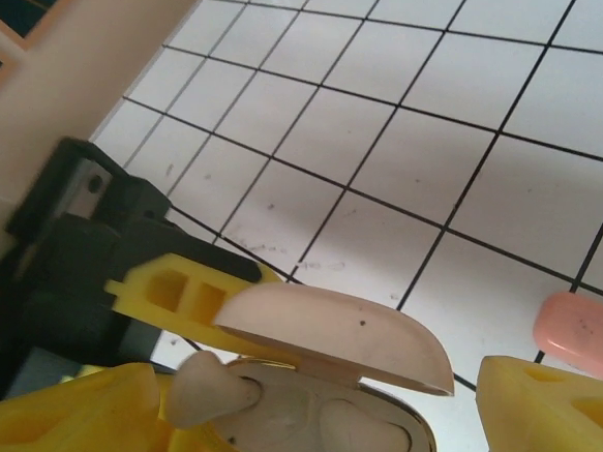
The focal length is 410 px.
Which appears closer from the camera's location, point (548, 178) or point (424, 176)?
point (548, 178)

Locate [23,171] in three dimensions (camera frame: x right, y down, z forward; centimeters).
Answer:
(-41.2, -8.1, 60.4)

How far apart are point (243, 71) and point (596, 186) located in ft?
1.322

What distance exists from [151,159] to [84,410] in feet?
1.602

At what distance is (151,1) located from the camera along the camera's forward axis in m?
0.655

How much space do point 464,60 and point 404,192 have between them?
0.499 ft

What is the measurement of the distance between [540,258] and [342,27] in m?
0.343

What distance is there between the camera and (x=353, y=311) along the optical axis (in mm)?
89

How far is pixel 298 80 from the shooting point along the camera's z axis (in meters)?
0.477

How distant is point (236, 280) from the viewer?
0.114m

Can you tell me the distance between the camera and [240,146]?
467mm

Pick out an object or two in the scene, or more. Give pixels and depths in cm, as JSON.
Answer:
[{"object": "salmon-pink block", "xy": [585, 335], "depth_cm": 25.0}, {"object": "open charging case", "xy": [332, 335], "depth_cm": 8.7}]

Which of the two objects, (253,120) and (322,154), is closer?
(322,154)

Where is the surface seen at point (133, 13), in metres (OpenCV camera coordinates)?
(-0.263, -0.333, 0.642)

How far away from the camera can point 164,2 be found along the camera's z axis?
0.671 m

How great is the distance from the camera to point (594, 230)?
291 mm

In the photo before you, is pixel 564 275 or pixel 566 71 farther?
pixel 566 71

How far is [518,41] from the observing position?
1.252ft
